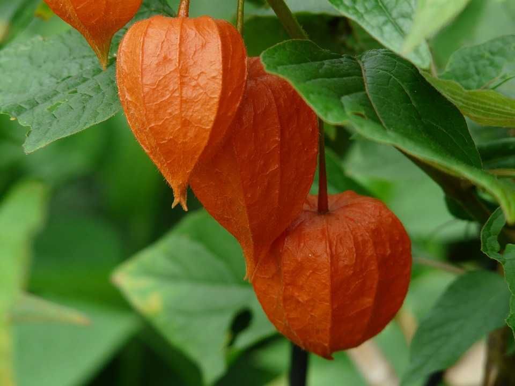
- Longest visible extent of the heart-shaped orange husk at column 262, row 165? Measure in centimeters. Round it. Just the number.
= 5
